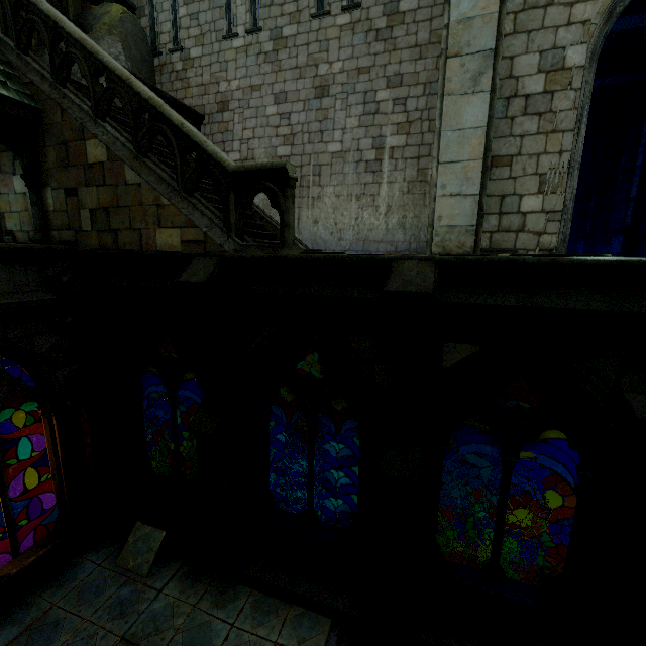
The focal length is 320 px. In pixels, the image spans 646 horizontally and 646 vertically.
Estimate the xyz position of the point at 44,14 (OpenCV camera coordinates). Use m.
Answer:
(-4.82, -5.34, 5.59)

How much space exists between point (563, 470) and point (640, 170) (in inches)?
687

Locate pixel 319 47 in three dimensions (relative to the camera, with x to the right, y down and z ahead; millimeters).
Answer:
(-108, -8389, 9852)

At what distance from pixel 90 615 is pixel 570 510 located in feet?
93.7

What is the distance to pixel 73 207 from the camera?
6.06 meters

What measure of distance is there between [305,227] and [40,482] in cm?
1186

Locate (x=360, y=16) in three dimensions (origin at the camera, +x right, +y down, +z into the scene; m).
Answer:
(1.10, -8.91, 9.40)

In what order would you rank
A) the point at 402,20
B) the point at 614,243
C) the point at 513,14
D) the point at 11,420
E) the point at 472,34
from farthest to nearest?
the point at 11,420 → the point at 614,243 → the point at 402,20 → the point at 513,14 → the point at 472,34

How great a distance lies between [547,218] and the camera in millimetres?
5984

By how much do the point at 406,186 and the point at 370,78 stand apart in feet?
11.0

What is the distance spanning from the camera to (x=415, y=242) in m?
9.29

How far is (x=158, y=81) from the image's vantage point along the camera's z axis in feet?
39.0

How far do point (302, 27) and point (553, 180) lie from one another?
29.9 feet

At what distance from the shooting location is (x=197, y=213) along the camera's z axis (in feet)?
17.4

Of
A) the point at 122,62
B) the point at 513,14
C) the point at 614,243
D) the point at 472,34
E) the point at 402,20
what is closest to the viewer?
the point at 472,34

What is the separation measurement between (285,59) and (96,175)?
7811 millimetres

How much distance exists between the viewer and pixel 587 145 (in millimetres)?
14164

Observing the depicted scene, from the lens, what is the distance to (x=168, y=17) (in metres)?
11.4

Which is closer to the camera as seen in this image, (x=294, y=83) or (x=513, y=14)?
(x=513, y=14)

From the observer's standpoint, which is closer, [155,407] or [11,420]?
[155,407]

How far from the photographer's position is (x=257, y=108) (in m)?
10.6

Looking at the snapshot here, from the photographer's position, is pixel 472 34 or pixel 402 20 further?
pixel 402 20

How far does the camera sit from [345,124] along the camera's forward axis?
9.74m
